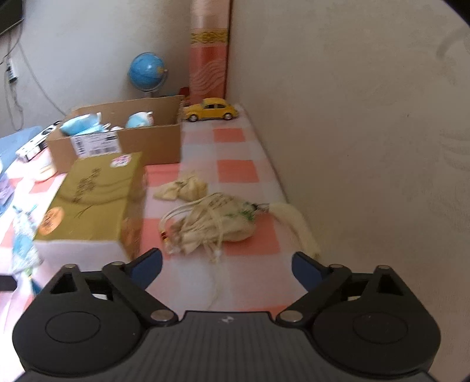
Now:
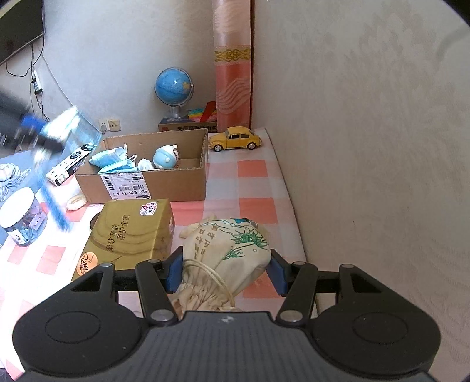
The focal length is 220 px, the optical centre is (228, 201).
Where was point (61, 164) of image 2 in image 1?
[32, 140]
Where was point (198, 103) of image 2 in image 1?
[171, 90]
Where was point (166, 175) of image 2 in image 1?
[141, 134]
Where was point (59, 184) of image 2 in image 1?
[29, 159]
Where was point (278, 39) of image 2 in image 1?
[257, 14]
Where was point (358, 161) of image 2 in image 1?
[346, 94]
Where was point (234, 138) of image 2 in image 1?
[210, 108]
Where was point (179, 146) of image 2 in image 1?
[153, 113]
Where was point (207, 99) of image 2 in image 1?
[180, 85]
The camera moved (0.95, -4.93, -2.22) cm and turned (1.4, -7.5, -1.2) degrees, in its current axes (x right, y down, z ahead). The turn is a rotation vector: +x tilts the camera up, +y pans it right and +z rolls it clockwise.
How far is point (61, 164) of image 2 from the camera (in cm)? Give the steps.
Match in image 1: (32, 140)
Lens distortion: too large to triangulate
Depth ~ 43.6 cm
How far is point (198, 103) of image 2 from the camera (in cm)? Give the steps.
Match in image 1: (171, 90)
Lens distortion: too large to triangulate
Depth ~ 121.7 cm
